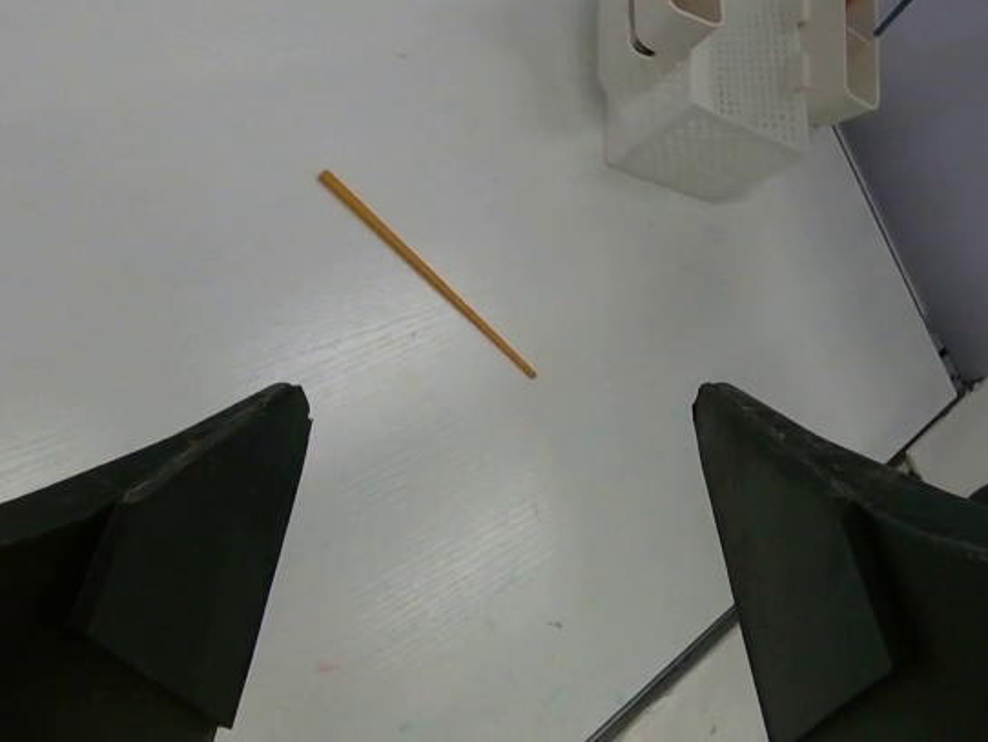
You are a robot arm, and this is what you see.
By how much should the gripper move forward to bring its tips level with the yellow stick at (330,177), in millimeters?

approx. 260 millimeters

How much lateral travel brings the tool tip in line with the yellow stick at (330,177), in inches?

4.5 inches to the left

